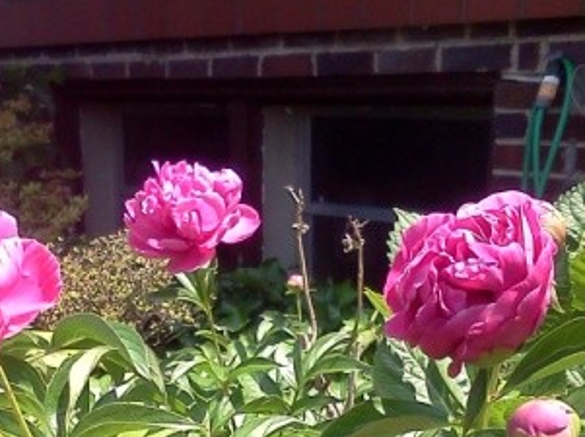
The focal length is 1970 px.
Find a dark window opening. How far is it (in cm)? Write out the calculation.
Position in the image: (387, 179)
Endpoints: (309, 234), (486, 117)
Apparent span = √((486 − 309)² + (234 − 117)²) = 212 px
True span ≈ 40.5 cm
Depth = focal length × true span ÷ apparent span = 1970 × 40.5 ÷ 212 = 376.3 cm
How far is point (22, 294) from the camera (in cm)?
170.6
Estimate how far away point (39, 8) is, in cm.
421.9
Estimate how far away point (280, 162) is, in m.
3.92
